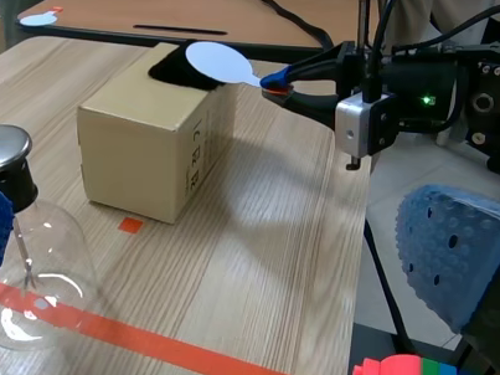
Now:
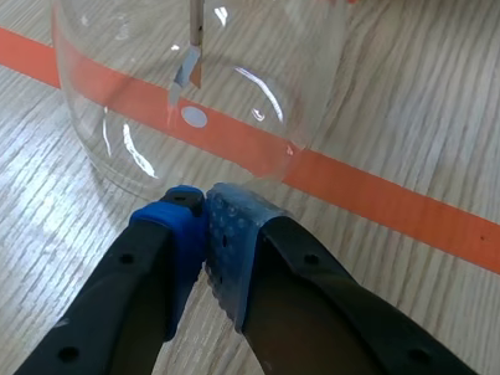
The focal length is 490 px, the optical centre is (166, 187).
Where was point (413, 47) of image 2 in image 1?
[162, 256]
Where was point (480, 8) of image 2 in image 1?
[202, 231]
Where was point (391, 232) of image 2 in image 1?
[133, 353]
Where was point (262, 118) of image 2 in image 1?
[75, 301]
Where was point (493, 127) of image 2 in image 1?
[194, 294]
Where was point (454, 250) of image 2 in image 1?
[162, 358]
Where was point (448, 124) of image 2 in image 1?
[172, 295]
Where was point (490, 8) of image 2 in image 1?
[207, 230]
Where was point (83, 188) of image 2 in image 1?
out of view
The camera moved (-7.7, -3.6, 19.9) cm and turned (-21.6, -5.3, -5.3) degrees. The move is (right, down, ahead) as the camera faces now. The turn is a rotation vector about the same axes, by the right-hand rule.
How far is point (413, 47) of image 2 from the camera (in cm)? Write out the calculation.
Same point in image 1: (162, 256)
Lens distortion: small
Corrected for the turn = (162, 256) rotated by (21.6, 5.3, 5.3) degrees = (211, 70)
Shift in x = 211 - 413 = -202 px
Pixels from centre = 211 - 166 = 45 px
Depth = (focal length * move right - pixels from centre * move ahead) / shift = (490 * (-7.7) - 45 * 19.9) / (-202) = (-3773 - 895.5) / (-202) = -4668.5 / (-202) = 23.1 cm
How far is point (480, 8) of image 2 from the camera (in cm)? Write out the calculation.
Same point in image 1: (202, 231)
Lens distortion: too large to triangulate
Estimated depth ≈ 23.9 cm
